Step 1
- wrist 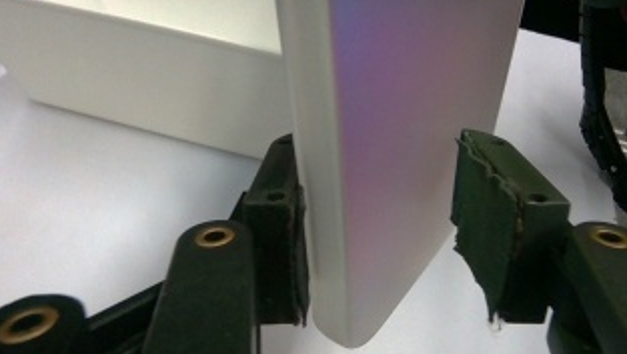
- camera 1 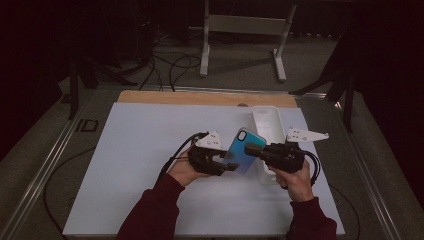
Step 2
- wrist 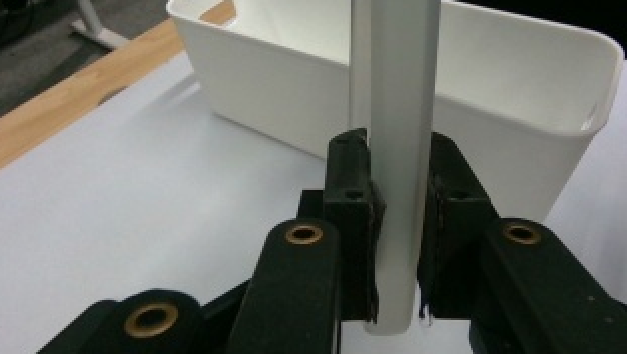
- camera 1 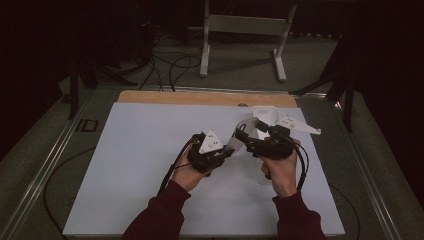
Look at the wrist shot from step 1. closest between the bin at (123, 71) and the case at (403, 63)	case
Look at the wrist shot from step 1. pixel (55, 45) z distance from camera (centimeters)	24.8
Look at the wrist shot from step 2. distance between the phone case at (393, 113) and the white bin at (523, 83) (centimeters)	24.4
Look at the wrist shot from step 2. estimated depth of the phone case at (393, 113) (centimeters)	7.1
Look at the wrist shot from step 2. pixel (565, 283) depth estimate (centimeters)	6.0
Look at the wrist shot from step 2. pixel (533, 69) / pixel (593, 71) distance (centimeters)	3.5
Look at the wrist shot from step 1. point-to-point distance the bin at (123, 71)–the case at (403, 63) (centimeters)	20.8
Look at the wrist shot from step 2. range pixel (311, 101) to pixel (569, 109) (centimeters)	16.2
